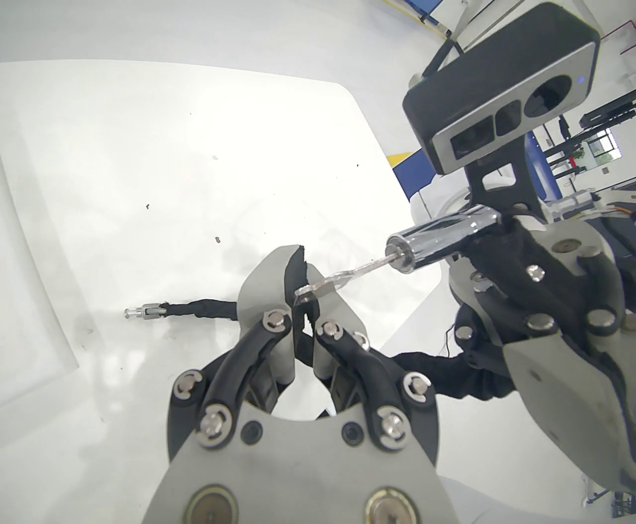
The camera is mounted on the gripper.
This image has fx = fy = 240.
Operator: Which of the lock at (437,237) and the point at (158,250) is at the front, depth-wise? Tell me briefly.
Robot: I'd say the lock at (437,237).
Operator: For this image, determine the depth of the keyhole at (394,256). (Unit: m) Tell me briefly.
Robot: 0.109 m or so.
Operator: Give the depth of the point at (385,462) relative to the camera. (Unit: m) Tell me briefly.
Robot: About 0.053 m.
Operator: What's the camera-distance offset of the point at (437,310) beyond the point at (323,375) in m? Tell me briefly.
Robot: That's about 1.527 m.
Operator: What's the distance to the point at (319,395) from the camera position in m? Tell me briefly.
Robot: It's 0.345 m away.
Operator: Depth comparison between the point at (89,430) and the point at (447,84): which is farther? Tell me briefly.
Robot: The point at (89,430) is the more distant one.
